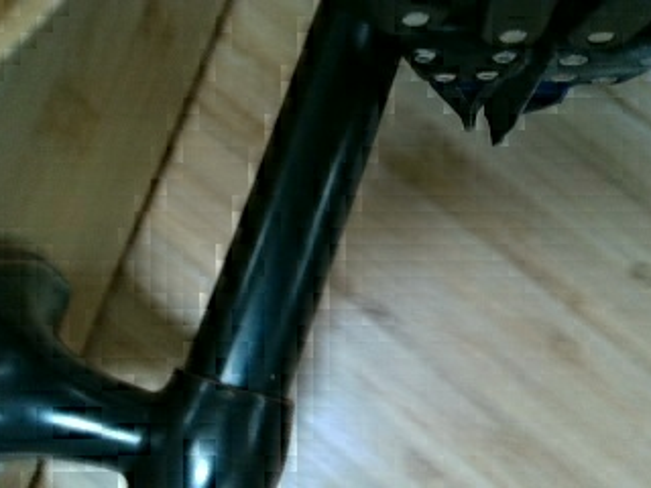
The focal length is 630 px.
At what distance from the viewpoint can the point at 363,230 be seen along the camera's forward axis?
7.93 inches

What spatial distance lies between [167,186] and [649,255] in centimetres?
15.8

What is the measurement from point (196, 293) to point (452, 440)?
91 mm

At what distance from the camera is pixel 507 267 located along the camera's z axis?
19.9 cm

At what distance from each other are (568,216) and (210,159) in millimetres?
118

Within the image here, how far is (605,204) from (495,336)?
0.058m

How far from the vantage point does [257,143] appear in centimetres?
20.5

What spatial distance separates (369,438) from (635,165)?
0.125 meters

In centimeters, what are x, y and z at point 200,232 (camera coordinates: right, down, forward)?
(-4.0, -0.4, 20.2)

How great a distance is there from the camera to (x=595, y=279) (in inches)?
7.82

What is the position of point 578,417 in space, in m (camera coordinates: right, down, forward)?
(0.079, 0.054, 0.191)

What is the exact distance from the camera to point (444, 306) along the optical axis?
197mm

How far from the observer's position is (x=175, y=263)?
0.200m

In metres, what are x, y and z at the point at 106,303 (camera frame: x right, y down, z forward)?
(-0.067, 0.019, 0.199)

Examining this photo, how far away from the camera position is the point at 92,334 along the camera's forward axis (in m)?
0.198

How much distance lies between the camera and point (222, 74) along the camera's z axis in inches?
8.23

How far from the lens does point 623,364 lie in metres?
0.194
